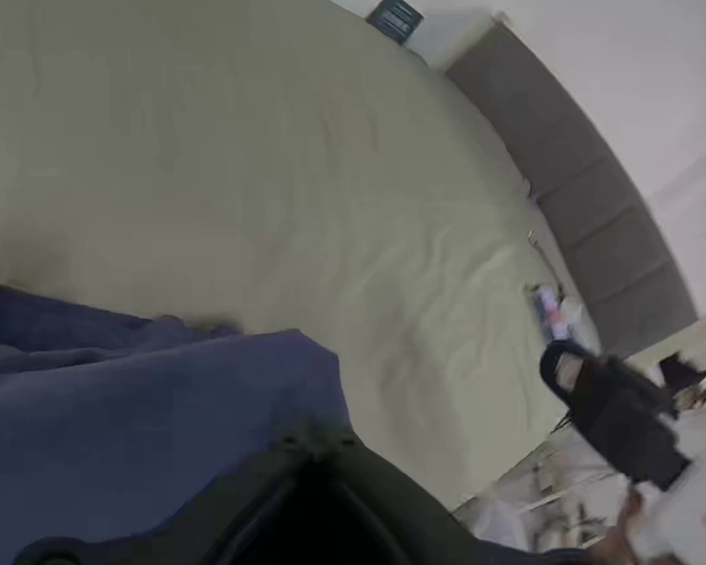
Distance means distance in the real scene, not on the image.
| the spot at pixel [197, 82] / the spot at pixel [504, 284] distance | 52.5 cm |
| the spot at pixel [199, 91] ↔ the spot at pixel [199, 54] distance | 7.0 cm |
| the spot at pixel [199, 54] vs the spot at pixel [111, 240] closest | the spot at pixel [111, 240] |
